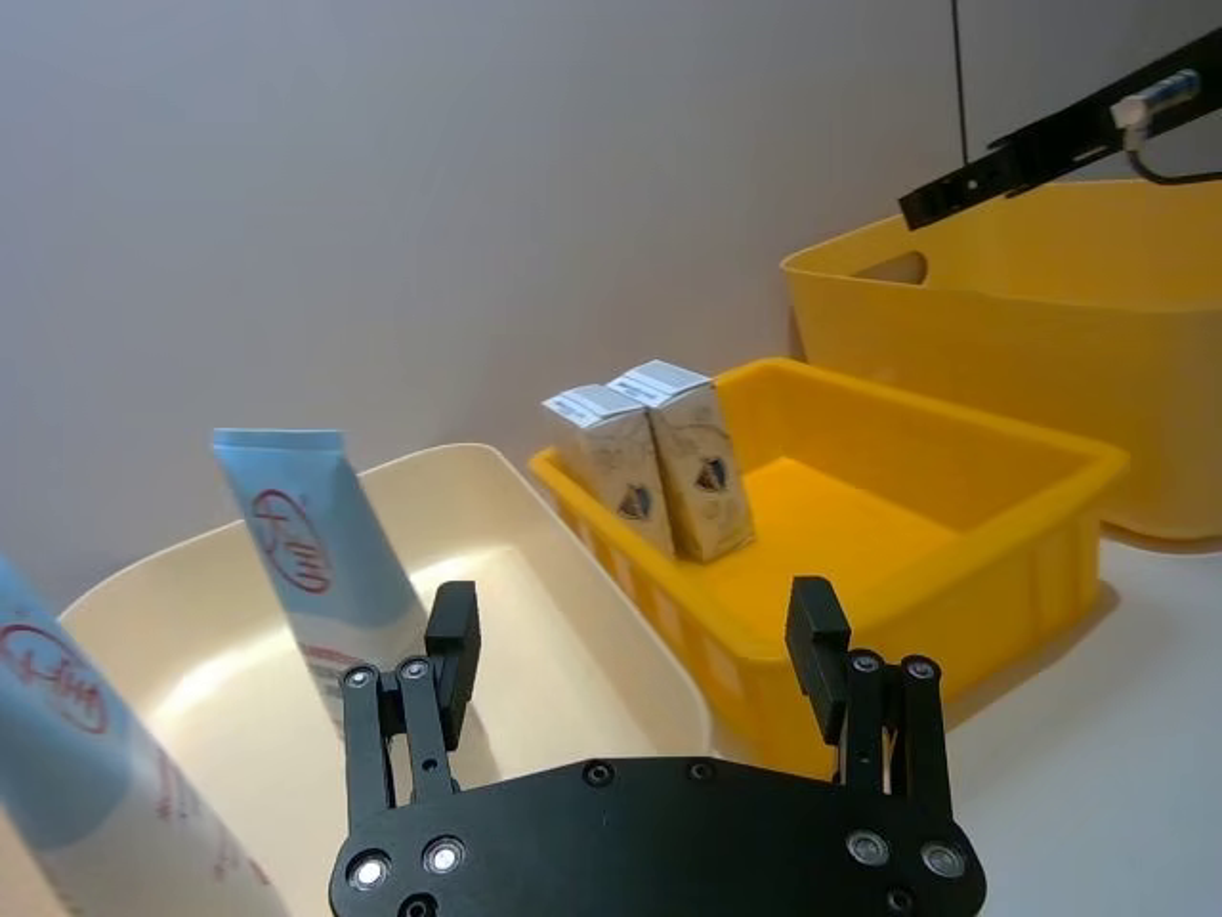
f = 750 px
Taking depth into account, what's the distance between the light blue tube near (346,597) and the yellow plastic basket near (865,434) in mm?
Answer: 294
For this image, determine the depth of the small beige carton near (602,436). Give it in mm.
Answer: 374
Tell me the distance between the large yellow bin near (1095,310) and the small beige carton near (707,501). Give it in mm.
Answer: 193
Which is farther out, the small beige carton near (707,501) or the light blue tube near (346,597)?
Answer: small beige carton
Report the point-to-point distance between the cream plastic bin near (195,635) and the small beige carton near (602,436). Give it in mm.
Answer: 278
